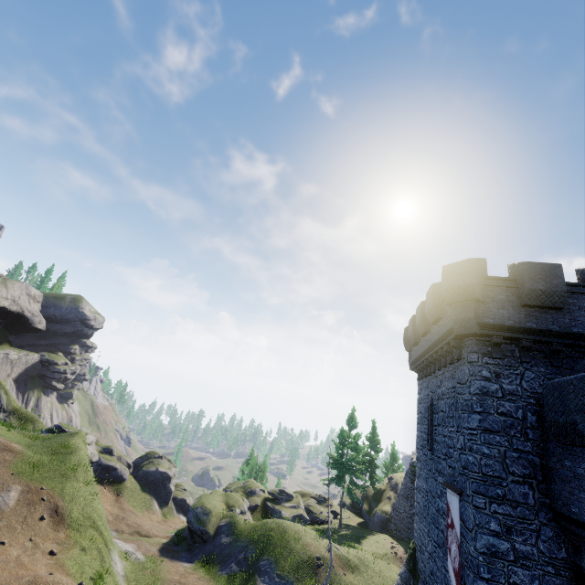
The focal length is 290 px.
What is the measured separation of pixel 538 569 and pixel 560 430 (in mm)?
4446

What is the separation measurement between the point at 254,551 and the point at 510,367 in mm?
21415

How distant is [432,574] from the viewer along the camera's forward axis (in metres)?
13.4

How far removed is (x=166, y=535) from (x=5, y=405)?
22386 millimetres

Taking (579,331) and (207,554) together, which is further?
(207,554)

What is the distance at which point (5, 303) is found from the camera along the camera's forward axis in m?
52.7

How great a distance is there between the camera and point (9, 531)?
13578 mm

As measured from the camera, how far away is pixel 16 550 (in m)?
12.9

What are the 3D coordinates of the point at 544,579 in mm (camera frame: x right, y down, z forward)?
(7722, 8787, 8969)

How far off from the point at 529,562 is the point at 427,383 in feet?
30.2

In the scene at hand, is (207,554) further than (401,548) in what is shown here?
No

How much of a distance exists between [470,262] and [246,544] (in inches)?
970

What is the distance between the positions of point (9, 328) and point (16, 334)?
288cm

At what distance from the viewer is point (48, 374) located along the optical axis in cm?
6397

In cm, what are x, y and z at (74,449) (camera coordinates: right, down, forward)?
(-1583, 1138, 2123)

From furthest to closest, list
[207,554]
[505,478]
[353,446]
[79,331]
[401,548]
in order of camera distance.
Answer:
1. [79,331]
2. [353,446]
3. [401,548]
4. [207,554]
5. [505,478]

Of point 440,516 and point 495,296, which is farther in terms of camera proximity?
point 440,516

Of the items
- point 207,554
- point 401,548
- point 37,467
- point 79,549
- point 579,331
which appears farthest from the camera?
point 401,548

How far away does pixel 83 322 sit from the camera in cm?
7244

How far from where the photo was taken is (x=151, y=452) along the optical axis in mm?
41000

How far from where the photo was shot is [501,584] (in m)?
9.09

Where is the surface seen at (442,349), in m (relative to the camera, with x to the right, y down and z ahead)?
(7.57, 2.88, 14.73)

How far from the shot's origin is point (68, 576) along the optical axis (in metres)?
13.0
